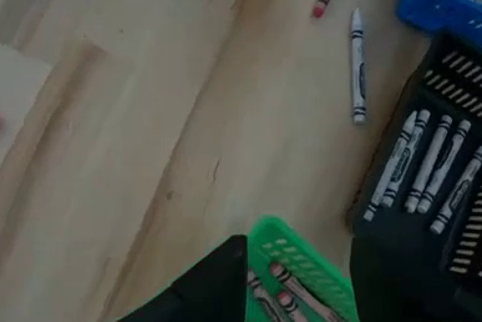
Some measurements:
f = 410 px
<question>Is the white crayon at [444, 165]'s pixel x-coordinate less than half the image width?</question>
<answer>no</answer>
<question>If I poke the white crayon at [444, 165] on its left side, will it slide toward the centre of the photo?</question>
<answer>no</answer>
